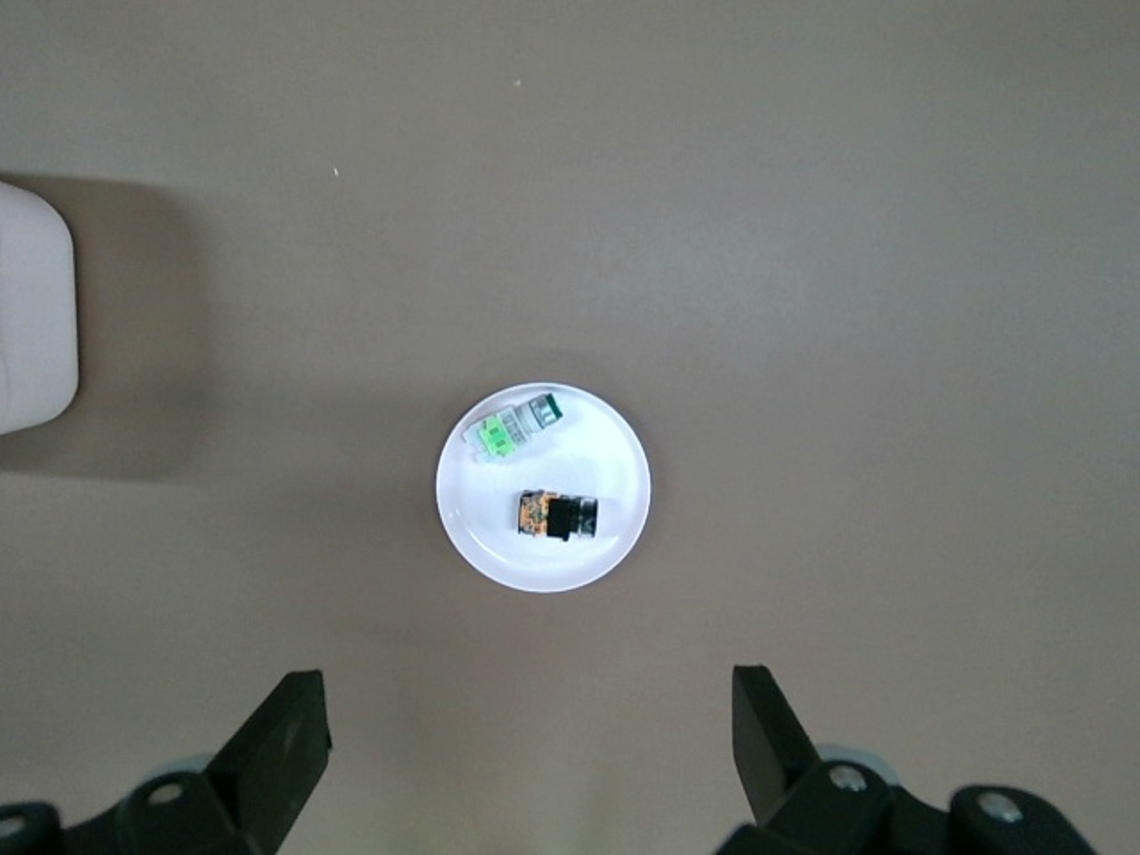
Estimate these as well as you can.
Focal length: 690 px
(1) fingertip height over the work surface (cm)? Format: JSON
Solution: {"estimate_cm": 44.3}
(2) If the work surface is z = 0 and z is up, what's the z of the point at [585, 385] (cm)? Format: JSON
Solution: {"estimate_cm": 0.0}
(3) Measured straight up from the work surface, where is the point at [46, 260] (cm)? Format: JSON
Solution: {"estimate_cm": 4.9}
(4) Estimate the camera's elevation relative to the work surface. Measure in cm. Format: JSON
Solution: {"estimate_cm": 59.6}
